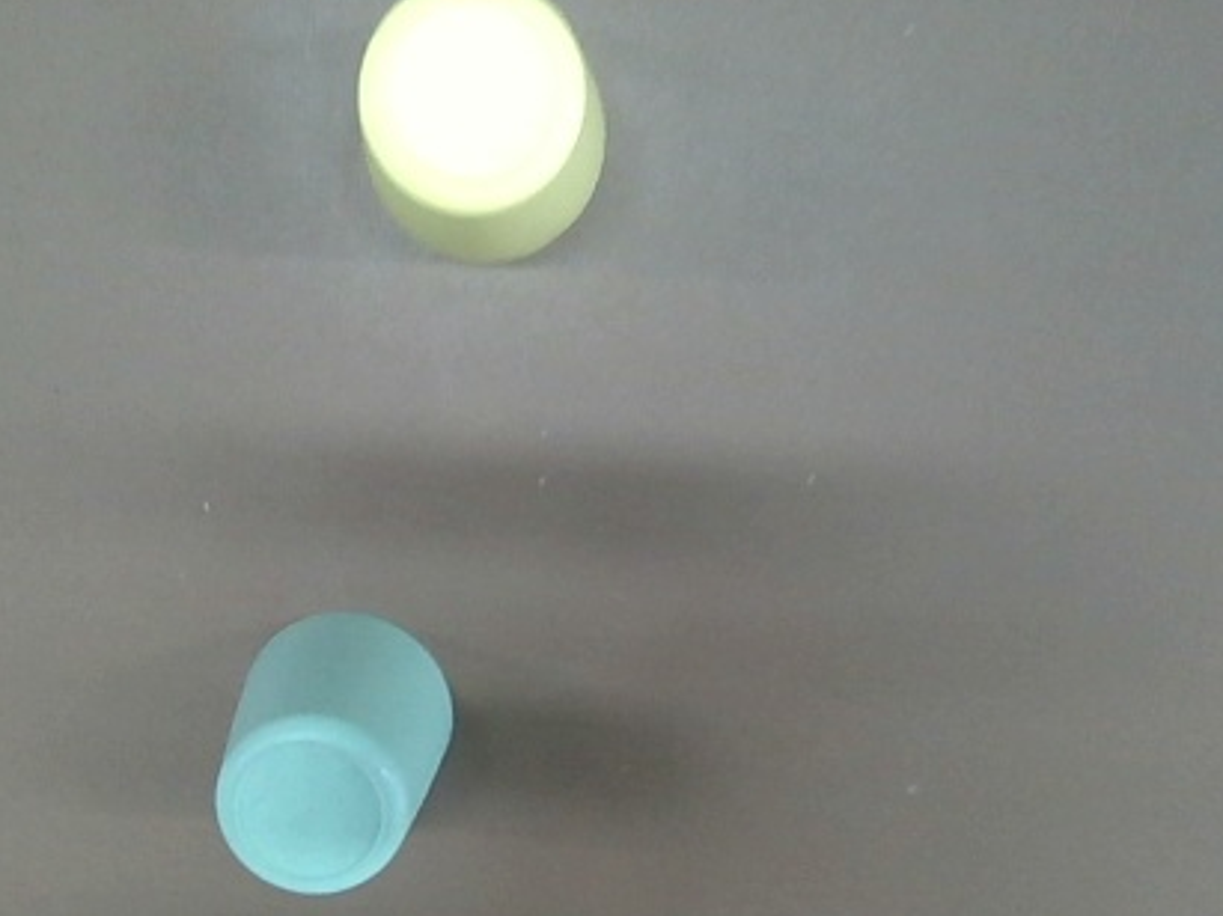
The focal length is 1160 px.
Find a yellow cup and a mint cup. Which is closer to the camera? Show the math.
Yellow cup: pixel (474, 105), depth ≈ 27.8 cm
Mint cup: pixel (334, 753), depth ≈ 32.4 cm
Compare the depths: 27.8 < 32.4
Closer: yellow cup
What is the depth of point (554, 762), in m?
0.411
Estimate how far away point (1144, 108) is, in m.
0.347
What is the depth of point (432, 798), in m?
0.417
